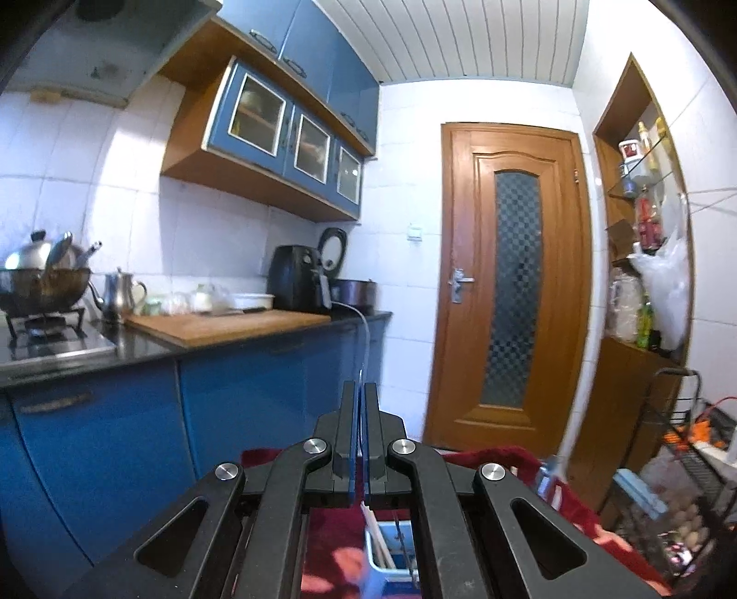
Question: Between the spot at x=337, y=553 and the spot at x=337, y=158, what's the distance in meters?
Answer: 1.56

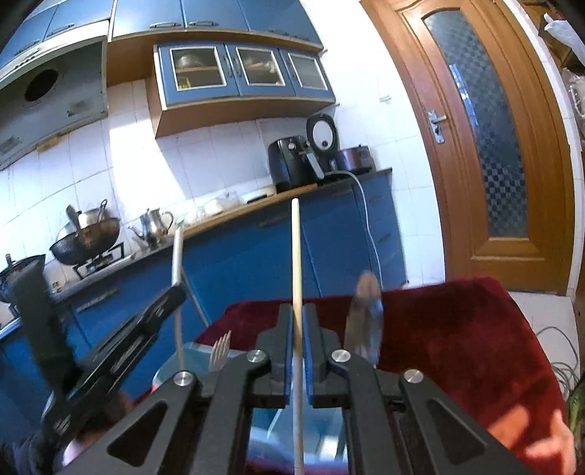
Question: Between the spot at x=434, y=408 and the spot at x=204, y=115, what's the distance in meters?
Answer: 1.27

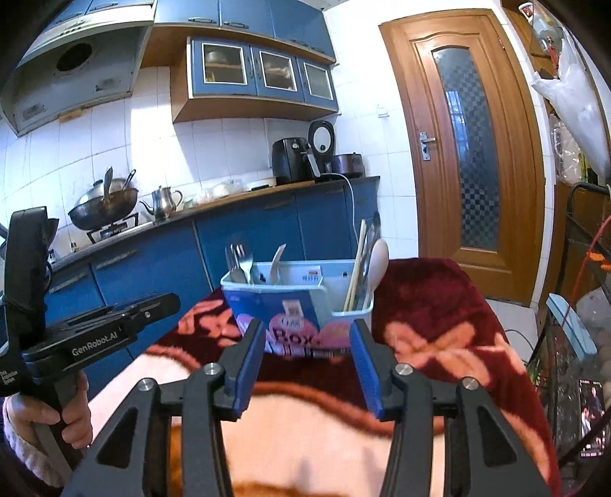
Question: Between the spot at x=364, y=173 and the spot at x=343, y=334, what's the distance in meters?
Answer: 1.48

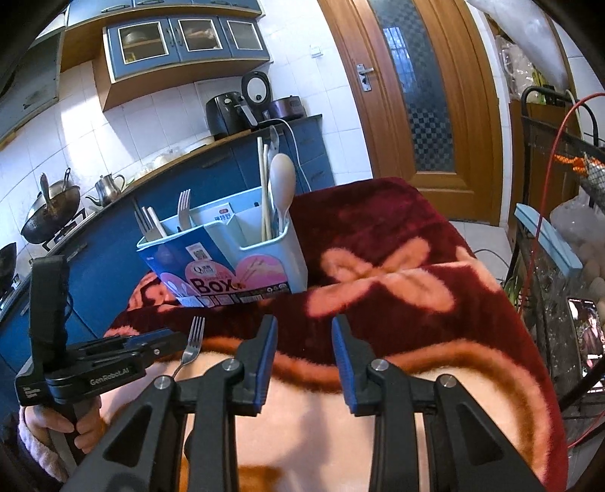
Question: Between the spot at x=314, y=245 and the spot at x=478, y=358, what's the distance in meters?
Answer: 0.25

